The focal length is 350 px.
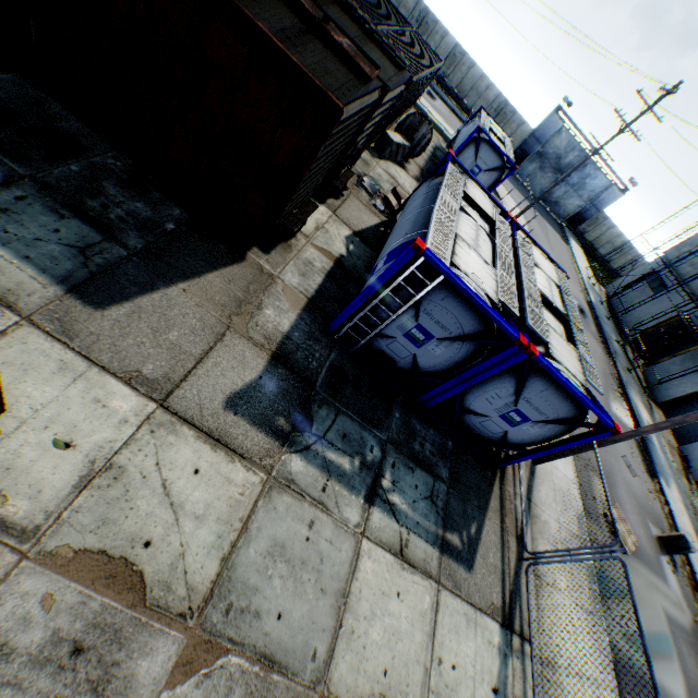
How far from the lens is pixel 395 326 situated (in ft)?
24.0

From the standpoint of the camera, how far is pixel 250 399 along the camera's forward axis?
20.0 feet

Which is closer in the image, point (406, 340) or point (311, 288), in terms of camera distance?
point (406, 340)

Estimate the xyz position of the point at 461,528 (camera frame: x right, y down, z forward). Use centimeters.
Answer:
(244, 388, 755)

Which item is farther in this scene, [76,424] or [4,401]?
[76,424]

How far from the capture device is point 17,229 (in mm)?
5211

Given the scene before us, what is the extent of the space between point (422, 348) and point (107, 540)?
5.99 m

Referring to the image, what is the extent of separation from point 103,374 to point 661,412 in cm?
3071

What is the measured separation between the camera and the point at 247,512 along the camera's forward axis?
17.0 feet

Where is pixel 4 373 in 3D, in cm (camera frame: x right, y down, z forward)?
(-425, 30, 431)

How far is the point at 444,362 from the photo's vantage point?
767 centimetres

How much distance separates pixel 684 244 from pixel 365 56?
3680cm

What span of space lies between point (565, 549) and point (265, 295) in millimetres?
8423

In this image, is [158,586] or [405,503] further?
[405,503]

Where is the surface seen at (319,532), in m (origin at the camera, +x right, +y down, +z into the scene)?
(-0.49, 2.98, 5.65)

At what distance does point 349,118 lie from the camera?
6.75 metres

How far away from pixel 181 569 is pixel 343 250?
8295 mm

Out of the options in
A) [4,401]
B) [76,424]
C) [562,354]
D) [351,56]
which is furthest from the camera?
[562,354]

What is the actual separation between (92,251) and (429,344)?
6.29 metres

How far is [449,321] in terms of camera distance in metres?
6.90

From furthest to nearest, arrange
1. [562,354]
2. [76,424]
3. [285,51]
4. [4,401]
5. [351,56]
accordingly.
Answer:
[562,354]
[351,56]
[285,51]
[76,424]
[4,401]

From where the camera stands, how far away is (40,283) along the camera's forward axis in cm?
504

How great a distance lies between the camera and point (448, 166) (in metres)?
9.98
